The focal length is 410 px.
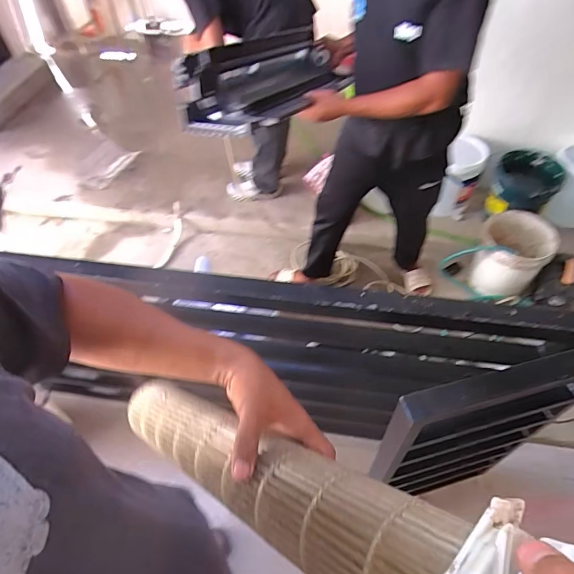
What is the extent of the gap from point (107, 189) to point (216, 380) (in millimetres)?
2171

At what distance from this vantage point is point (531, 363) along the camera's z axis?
0.72 metres

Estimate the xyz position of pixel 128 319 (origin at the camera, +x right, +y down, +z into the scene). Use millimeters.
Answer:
(-175, 36, 455)

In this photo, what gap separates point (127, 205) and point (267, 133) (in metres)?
0.90

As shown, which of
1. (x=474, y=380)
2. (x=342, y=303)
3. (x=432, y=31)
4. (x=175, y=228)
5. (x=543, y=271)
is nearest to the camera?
(x=474, y=380)

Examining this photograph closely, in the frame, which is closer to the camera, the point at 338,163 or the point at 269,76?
the point at 269,76

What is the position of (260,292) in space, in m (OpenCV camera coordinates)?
(-0.055, 0.011, 0.845)

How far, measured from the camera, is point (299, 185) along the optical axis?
7.794 feet

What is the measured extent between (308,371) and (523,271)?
1165 mm

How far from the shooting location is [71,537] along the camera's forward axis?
0.24 meters

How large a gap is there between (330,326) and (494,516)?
2.297ft

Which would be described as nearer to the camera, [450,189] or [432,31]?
[432,31]

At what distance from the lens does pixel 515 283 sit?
6.020ft

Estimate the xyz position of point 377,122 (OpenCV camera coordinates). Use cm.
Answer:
(26.5, -48.0, 121.7)

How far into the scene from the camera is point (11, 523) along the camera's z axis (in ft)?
0.70

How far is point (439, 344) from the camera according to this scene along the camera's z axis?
2.940 ft

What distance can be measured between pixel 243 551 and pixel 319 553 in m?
1.15

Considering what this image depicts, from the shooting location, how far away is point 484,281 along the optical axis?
1.93m

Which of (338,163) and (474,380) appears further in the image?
(338,163)

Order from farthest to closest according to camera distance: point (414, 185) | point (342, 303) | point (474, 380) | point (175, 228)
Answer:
point (175, 228) > point (414, 185) > point (342, 303) > point (474, 380)

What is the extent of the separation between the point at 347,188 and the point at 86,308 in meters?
1.27

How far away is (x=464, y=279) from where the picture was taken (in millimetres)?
2109

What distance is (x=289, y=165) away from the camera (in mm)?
2698
